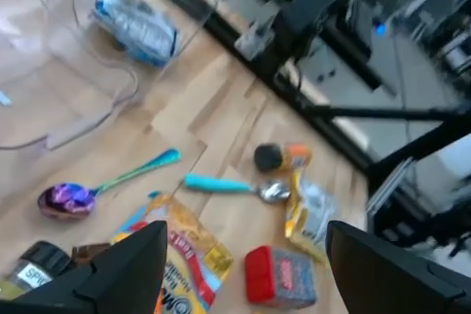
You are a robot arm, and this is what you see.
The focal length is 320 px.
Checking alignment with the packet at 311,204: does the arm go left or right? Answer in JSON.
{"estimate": "right"}
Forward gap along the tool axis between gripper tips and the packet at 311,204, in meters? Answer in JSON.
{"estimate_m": 0.346}
